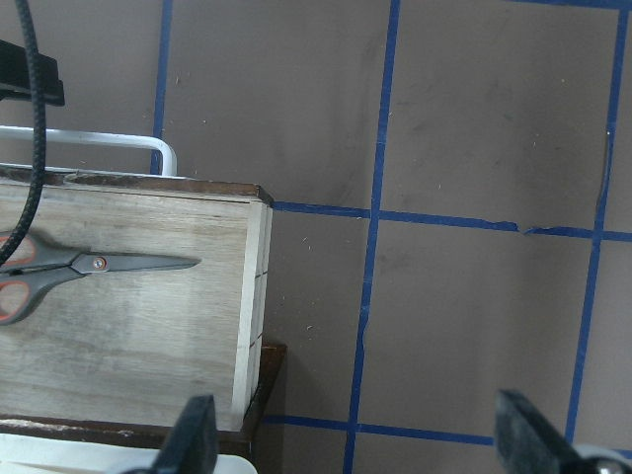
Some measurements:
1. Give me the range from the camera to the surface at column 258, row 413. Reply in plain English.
I'd estimate 348 mm.
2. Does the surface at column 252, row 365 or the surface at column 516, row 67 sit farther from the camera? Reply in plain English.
The surface at column 516, row 67 is further.
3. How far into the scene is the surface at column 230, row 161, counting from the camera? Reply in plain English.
That's 502 mm.
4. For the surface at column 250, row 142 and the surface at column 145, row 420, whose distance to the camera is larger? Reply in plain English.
The surface at column 250, row 142 is farther.
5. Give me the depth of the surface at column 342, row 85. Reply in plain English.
Depth: 491 mm.
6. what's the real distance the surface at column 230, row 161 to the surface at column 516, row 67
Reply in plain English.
Around 321 mm, point to point.
